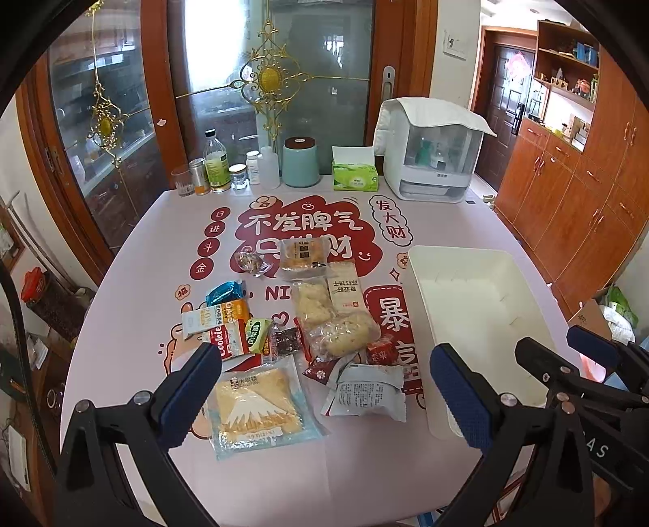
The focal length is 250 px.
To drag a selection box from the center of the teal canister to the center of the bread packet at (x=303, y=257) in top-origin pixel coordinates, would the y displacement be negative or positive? positive
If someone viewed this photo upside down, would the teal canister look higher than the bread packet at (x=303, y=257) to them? no
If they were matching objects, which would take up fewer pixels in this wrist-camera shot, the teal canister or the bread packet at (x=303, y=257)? the teal canister
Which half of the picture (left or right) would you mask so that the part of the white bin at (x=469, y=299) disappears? right
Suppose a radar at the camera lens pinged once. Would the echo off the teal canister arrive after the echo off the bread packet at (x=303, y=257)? yes
